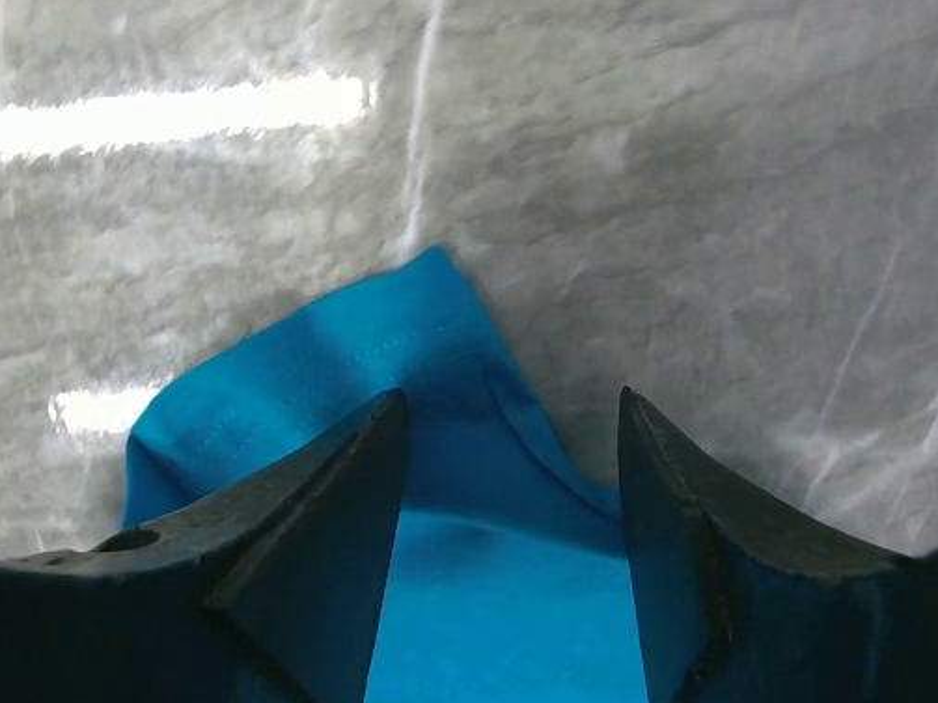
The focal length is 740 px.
The distance from the gripper fingertips to the teal cloth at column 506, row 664 is what, in cm? Leave out the unit. 7.1
